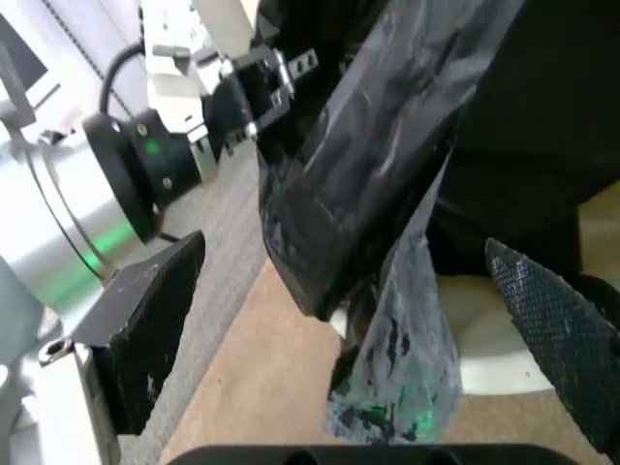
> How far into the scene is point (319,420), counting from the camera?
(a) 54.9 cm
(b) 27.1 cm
a
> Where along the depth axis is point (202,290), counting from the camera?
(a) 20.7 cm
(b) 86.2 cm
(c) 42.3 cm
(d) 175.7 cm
b
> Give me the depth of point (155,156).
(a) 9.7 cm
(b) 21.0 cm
b
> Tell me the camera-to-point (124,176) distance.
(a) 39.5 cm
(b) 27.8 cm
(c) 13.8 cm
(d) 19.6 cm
d
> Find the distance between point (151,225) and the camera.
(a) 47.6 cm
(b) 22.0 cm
b
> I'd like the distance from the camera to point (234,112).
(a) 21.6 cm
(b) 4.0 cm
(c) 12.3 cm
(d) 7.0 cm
a
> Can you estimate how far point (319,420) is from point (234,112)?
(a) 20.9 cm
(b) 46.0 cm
b
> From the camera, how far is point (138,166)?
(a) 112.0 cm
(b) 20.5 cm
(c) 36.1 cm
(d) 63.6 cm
b
